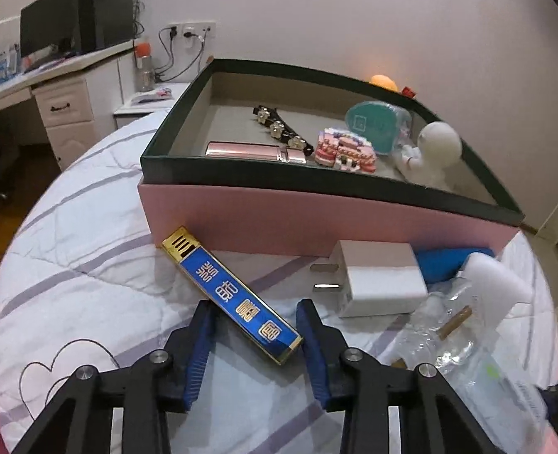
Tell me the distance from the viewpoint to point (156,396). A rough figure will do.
5 centimetres
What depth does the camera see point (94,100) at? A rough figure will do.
71 centimetres
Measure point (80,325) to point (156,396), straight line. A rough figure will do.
7 centimetres
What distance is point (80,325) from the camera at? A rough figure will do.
9 centimetres
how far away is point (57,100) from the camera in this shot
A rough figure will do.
62 centimetres
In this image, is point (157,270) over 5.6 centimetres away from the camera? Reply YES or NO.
YES
